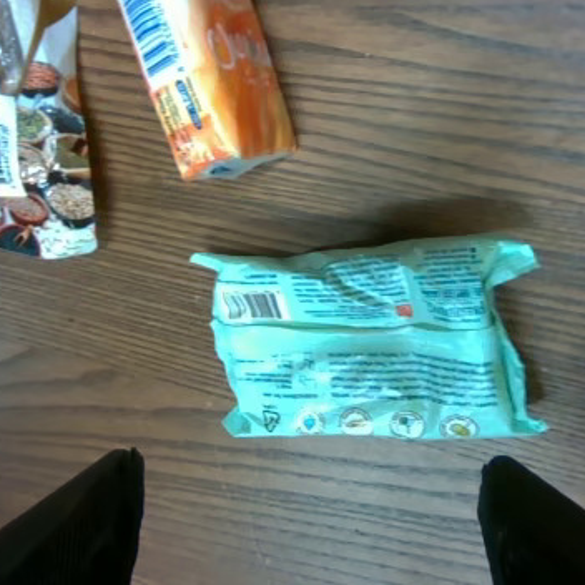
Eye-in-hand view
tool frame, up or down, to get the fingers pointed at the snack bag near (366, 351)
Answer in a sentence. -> To aim directly at the snack bag near (366, 351), the end effector must shift, in its own frame, down.
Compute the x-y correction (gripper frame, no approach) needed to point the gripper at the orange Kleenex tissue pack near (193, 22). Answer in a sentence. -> It's 3.6 centimeters left and 7.5 centimeters up in the gripper's frame.
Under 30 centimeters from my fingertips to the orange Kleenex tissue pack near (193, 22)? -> Yes
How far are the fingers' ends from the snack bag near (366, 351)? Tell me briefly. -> Estimated at 10.2 centimeters.
